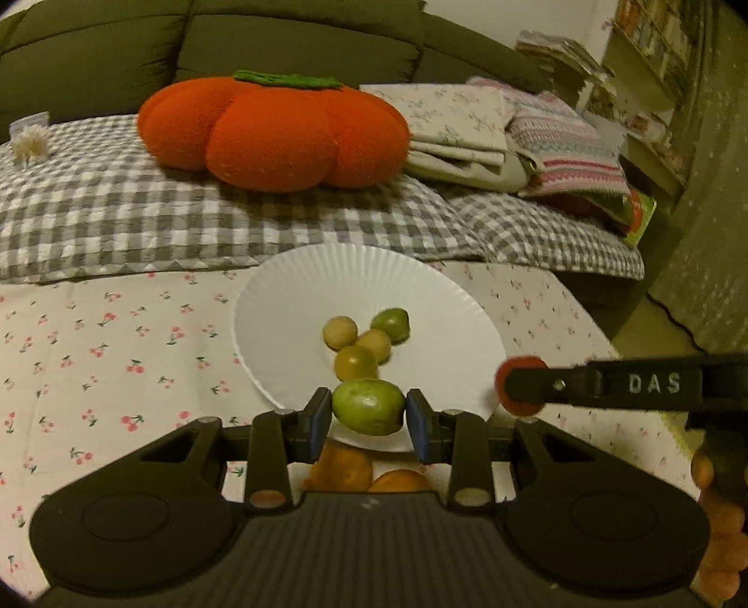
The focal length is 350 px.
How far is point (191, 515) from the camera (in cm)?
5.1
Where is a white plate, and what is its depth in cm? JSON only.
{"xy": [453, 353], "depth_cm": 28.7}
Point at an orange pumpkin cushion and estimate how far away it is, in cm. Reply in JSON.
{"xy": [261, 138], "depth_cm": 28.2}
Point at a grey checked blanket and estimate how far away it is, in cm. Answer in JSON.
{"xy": [97, 210], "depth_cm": 25.8}
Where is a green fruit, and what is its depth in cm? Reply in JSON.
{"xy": [370, 406], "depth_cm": 14.3}
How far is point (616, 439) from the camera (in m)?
0.27
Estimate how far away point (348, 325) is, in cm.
26.9
